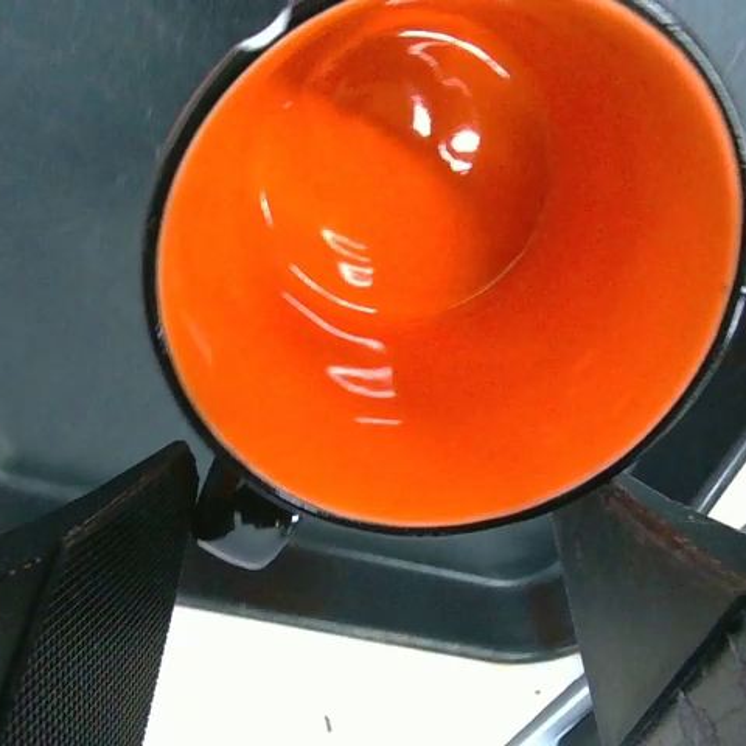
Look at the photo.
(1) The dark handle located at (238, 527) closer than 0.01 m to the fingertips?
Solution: No
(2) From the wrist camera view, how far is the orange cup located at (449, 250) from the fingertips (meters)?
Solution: ~0.05 m
